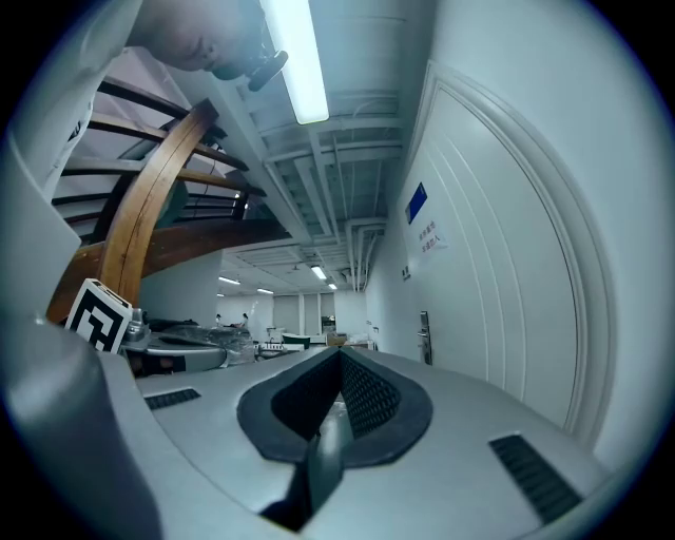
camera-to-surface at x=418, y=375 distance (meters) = 0.06
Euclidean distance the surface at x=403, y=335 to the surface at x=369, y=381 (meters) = 1.71
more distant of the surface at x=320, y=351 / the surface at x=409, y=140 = surface at x=409, y=140
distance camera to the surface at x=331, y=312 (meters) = 5.07
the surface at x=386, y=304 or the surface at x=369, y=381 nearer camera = surface at x=369, y=381
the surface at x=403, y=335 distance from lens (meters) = 1.51
